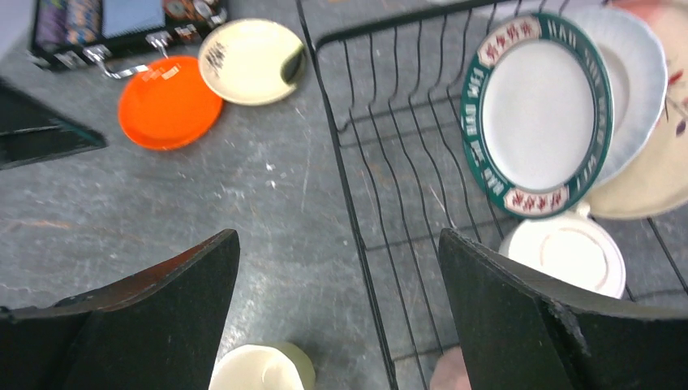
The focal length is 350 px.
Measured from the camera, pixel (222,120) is 496 millimetres away.
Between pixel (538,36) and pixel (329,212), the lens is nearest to pixel (538,36).
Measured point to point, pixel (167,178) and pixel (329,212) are 228 millimetres apart.
